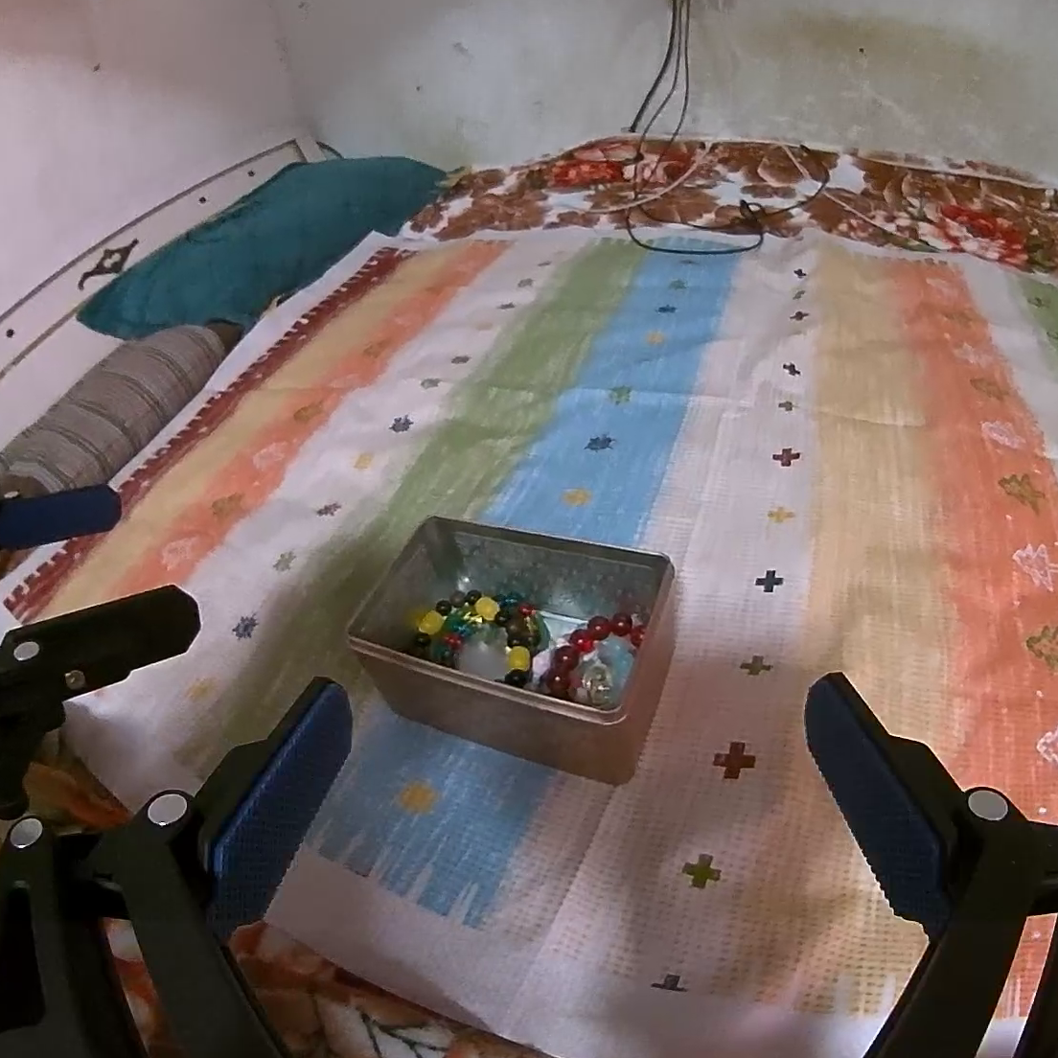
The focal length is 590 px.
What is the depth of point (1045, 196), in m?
0.665
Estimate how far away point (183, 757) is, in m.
0.281
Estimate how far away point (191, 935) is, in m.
0.044
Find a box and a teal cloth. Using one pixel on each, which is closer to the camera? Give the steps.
Box: pixel (570, 578), depth ≈ 31.5 cm
Teal cloth: pixel (262, 249), depth ≈ 75.8 cm
Compare the depths: 31.5 < 75.8
Closer: box
